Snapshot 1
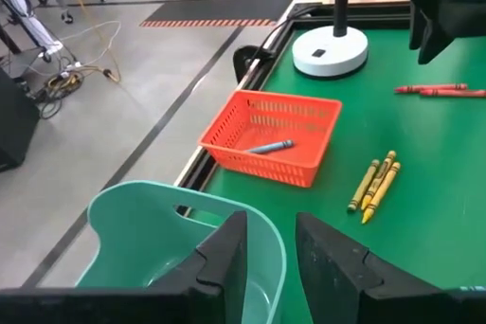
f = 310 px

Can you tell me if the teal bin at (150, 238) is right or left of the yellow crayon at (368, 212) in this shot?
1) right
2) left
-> 2
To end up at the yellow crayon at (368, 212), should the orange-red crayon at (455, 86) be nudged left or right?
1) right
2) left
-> 2
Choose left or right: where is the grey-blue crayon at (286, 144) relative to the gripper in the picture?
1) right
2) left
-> 1
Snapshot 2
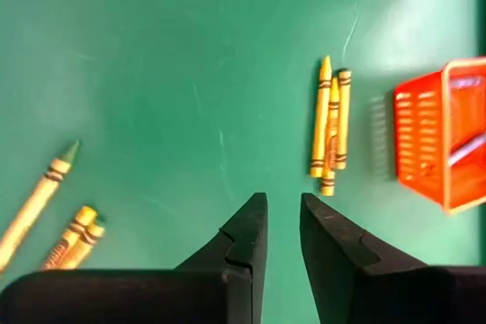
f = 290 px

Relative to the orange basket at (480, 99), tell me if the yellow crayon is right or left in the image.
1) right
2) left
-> 2
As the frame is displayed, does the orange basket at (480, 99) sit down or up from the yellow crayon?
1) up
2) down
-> 1
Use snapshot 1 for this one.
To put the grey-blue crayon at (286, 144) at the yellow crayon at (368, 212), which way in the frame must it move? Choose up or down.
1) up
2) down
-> 2
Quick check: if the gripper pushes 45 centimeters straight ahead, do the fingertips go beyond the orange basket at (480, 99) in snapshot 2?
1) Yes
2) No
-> 1
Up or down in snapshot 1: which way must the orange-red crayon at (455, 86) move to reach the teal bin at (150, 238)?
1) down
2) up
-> 1
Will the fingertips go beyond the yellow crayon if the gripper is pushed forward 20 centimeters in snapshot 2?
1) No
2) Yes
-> 2
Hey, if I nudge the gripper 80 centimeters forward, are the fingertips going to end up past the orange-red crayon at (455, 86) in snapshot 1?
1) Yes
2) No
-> 1
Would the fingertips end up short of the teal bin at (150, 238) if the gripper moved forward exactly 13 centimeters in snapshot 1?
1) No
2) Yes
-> 2
